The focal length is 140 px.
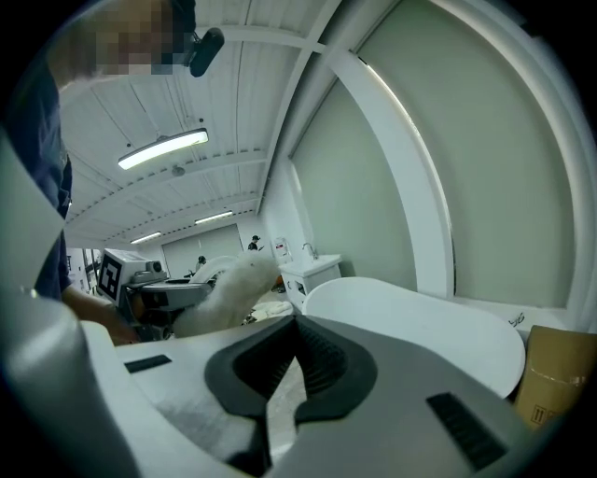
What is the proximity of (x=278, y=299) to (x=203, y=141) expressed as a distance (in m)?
2.910

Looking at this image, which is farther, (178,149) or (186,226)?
(186,226)

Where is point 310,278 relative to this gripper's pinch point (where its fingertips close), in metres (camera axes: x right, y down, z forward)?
(0.125, 0.313, 1.267)

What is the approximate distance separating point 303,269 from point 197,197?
3.374 metres

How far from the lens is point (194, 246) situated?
4.276 m

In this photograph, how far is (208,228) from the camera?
14.630 feet

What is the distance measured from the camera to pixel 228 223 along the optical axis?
15.209 ft

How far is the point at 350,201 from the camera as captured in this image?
4.404ft

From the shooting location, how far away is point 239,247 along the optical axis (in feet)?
15.569

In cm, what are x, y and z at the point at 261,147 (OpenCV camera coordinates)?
(-65.5, -168.3, 223.1)

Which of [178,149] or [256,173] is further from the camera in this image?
[256,173]

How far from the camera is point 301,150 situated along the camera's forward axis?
1884mm

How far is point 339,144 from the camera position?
1.235m

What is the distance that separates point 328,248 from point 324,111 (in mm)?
1697

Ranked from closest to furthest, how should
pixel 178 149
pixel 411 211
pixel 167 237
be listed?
pixel 411 211 < pixel 178 149 < pixel 167 237

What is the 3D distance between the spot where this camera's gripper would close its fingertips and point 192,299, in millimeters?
123

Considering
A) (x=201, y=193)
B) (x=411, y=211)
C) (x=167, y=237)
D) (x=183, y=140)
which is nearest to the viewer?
(x=411, y=211)

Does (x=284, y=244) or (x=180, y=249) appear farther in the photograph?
(x=180, y=249)

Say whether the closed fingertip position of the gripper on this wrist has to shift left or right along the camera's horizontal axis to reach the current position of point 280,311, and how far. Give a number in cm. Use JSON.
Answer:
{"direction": "left", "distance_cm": 23.2}

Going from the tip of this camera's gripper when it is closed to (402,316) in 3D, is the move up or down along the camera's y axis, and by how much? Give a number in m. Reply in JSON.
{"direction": "down", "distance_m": 0.462}

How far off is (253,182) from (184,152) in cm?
192.3

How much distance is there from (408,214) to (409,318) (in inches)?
26.93

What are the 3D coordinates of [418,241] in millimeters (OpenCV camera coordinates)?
(730, -3, 711)

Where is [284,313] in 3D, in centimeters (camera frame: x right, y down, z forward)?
(-18.5, 93.4, 173.5)

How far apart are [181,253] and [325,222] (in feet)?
16.417

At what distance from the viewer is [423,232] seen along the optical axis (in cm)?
66.9

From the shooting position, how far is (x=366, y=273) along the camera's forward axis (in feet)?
4.520
